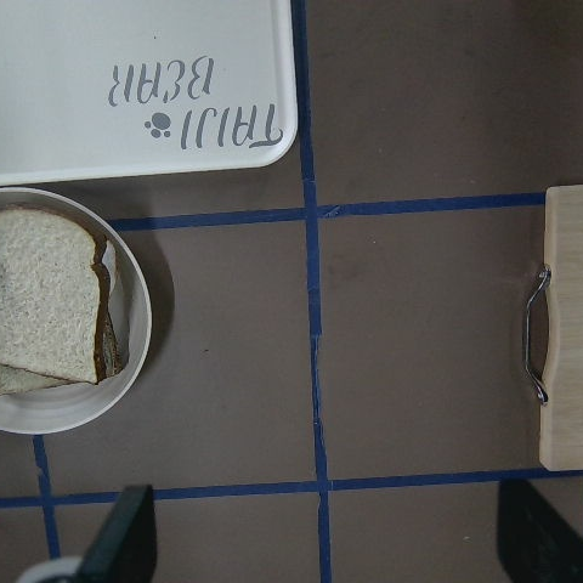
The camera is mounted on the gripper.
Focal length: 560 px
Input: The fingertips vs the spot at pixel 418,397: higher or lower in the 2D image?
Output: lower
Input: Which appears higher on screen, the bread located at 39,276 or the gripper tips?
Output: the bread located at 39,276
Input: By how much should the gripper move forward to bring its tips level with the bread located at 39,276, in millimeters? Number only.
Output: 266
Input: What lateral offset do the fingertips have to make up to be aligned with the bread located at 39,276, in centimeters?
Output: left: 19.3
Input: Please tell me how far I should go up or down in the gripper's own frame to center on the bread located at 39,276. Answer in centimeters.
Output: up: 4.5
